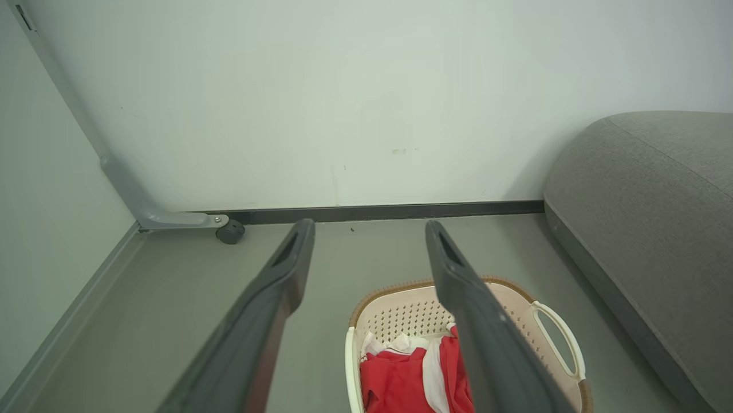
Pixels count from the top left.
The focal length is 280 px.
Check the photo: how much farther is pixel (347,216) than pixel (619,284)? Measure in millimetres. A rough figure will do. Leave out the unit.
Answer:
263
distance from camera to pixel (170,247)? Measure in millimetres. A rough figure will do. Leave out the unit.
Answer:
679
From the camera's point of view, is pixel (220,174) or pixel (151,124) farther away?
Answer:
pixel (220,174)
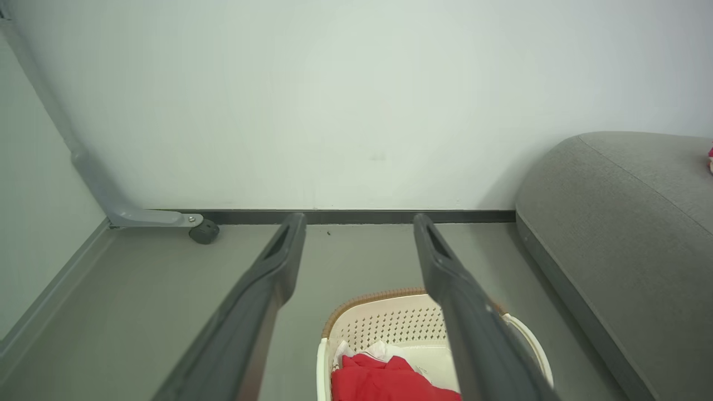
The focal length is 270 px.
distance from camera to pixel (186,43)? Measure in millimetres. A rough figure will do. Leave out the unit.
Answer:
444
From the camera's point of view, is pixel (529,313) or pixel (491,266) farther away?
Answer:
pixel (491,266)
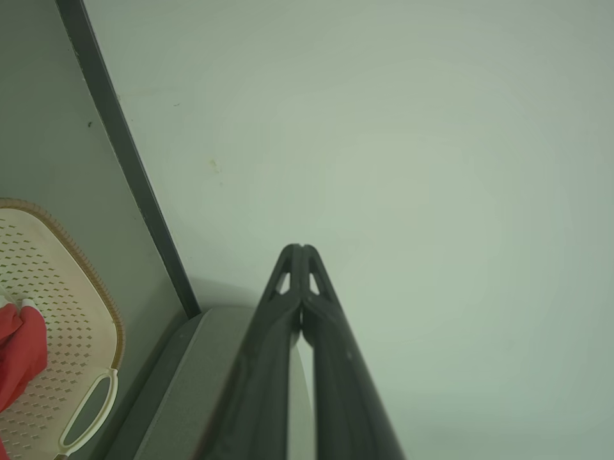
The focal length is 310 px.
distance from camera to pixel (510,347)? Measure in millimetres. A rough figure will do. Leave out the unit.
Answer:
745
From the camera's point of view, is pixel (23,46) or pixel (547,422) farther away?
Answer:
pixel (547,422)
